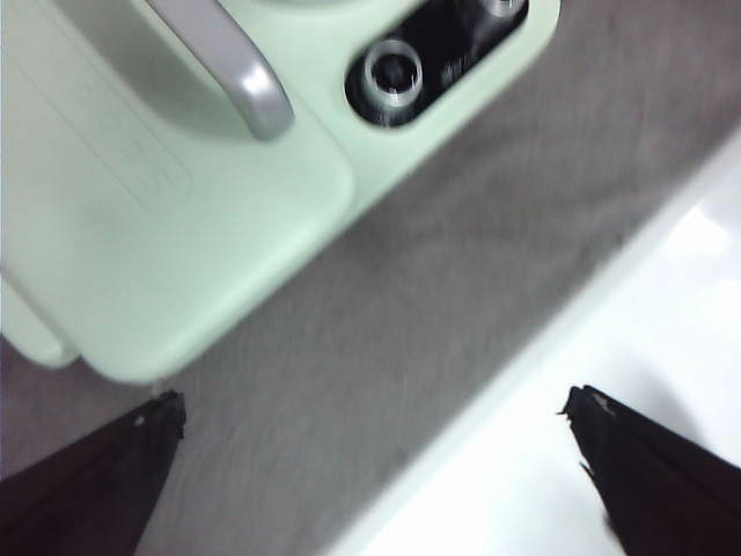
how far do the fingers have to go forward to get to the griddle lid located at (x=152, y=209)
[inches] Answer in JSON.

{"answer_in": 5.8}

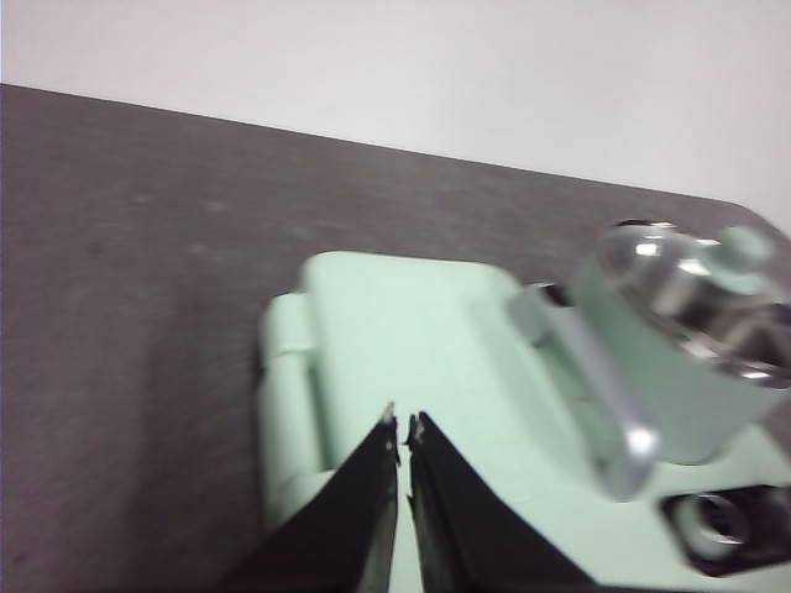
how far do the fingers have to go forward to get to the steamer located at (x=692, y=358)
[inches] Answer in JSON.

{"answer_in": 7.4}

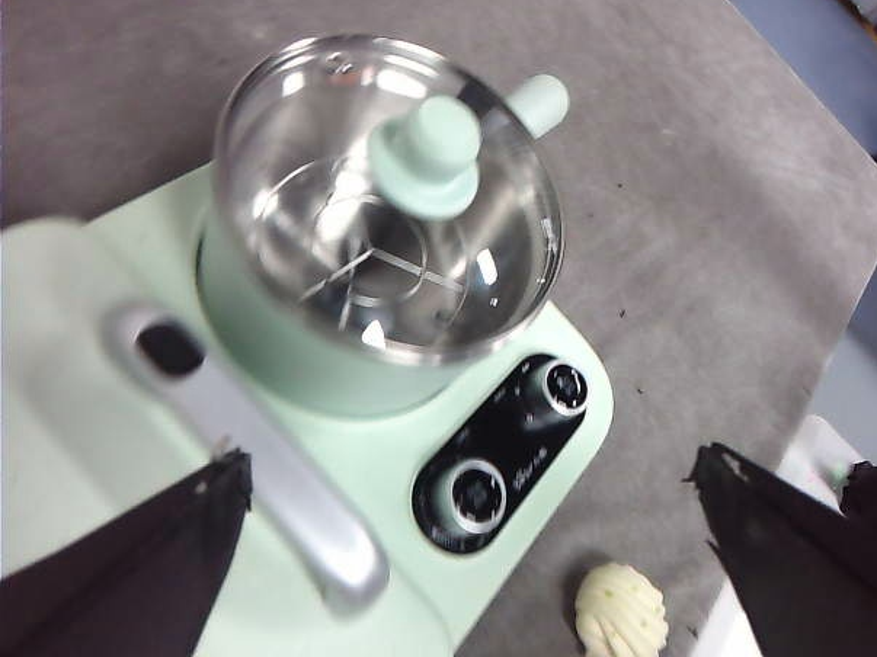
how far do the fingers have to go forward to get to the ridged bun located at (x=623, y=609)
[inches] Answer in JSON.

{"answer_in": 7.5}

